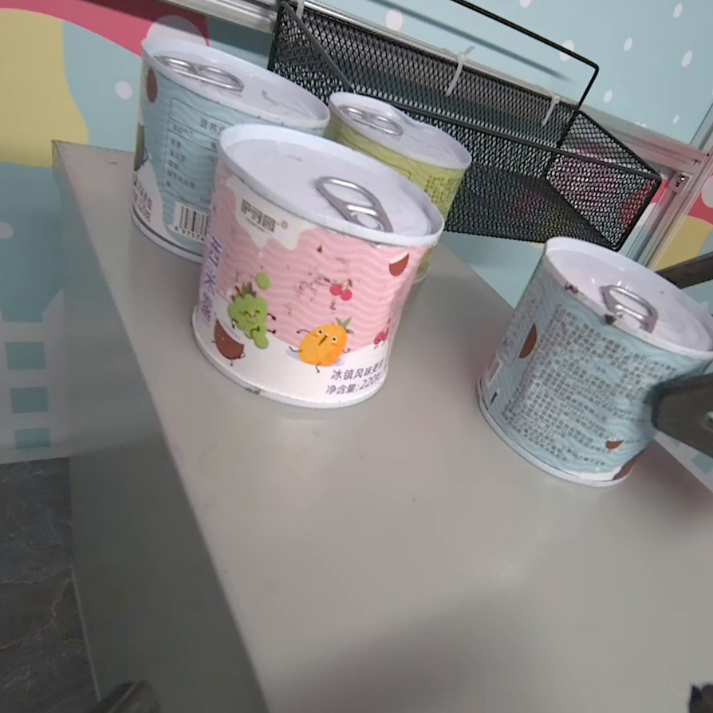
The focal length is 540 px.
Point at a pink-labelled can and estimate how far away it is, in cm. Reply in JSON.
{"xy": [321, 237], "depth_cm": 15.0}
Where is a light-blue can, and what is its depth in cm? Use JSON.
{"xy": [608, 333], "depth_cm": 17.6}
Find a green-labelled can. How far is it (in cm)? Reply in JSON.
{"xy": [368, 124], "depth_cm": 25.4}
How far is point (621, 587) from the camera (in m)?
0.17
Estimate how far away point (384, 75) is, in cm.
49.1
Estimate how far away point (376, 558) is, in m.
0.15
